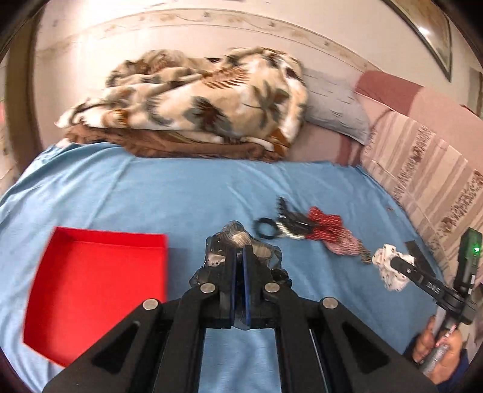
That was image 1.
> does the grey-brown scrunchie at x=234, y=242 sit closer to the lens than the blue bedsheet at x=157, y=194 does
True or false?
True
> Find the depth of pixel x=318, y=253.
33.6 cm
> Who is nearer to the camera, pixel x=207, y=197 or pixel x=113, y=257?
Pixel x=113, y=257
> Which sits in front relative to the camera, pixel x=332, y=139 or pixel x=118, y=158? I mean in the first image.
Pixel x=118, y=158
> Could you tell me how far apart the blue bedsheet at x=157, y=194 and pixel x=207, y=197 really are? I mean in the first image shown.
11.9 cm
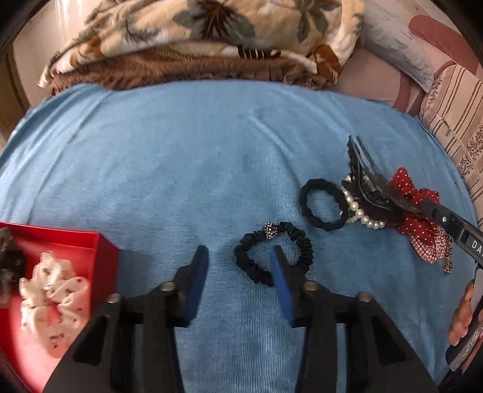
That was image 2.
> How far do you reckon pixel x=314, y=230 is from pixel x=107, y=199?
20.3 cm
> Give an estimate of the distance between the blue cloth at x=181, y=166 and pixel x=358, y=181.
17.8 cm
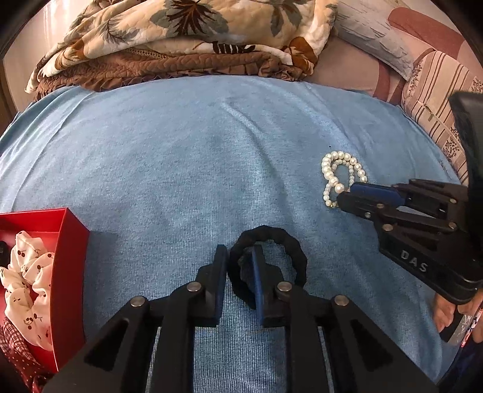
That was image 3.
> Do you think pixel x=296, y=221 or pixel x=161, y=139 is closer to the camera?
Pixel x=296, y=221
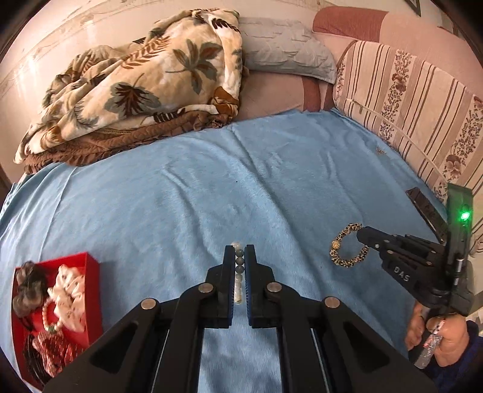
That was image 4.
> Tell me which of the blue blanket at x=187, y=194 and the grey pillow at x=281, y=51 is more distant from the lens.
The grey pillow
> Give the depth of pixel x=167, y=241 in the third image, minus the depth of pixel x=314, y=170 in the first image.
-49.6 cm
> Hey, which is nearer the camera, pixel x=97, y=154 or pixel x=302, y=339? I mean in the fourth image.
Pixel x=302, y=339
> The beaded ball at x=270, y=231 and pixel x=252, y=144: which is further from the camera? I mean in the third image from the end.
Pixel x=252, y=144
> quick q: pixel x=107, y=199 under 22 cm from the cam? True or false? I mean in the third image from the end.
True
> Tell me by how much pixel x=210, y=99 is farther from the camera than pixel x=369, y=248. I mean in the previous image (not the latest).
10.3 cm
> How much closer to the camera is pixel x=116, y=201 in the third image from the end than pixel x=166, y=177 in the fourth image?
18.7 cm
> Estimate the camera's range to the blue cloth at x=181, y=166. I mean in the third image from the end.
18.0 cm
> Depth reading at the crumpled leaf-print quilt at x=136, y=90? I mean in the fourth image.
33.3 cm
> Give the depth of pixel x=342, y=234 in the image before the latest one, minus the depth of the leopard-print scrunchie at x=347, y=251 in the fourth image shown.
-9.1 cm
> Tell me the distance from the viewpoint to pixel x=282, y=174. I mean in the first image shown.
54.8 cm
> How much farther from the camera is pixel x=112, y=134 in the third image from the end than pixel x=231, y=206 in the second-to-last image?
6.0 cm
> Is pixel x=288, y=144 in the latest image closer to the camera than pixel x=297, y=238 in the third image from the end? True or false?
False
